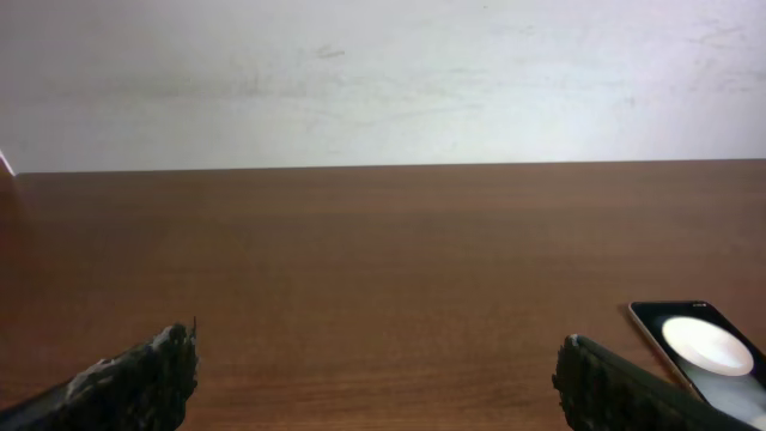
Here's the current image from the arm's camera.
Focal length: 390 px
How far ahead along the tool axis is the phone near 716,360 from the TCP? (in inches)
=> 5.7 inches
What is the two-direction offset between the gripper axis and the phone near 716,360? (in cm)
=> Right 25.3 centimetres; down 15.5 centimetres
